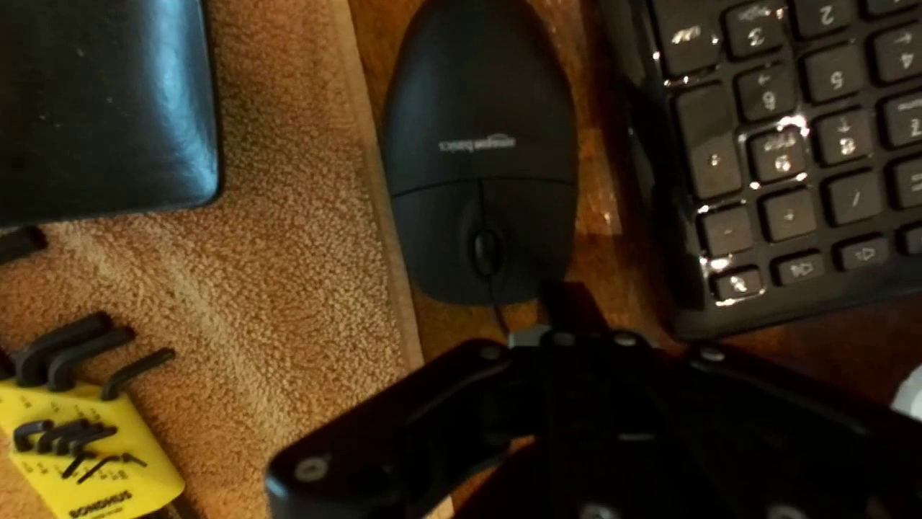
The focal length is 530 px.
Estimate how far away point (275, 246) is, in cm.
19.3
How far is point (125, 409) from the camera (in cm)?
20.4
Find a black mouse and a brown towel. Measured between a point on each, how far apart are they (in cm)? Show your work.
Black mouse: pixel (478, 132), depth ≈ 15.4 cm
Brown towel: pixel (254, 282), depth ≈ 19.5 cm
Offset in the image plane ≈ 9.3 cm
Depth offset = 19.5 − 15.4 = 4.1 cm
Total distance = √(offset in the image plane² + depth offset²) = √(9.3² + 4.1²) = 10.2 cm
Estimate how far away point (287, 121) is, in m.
0.181
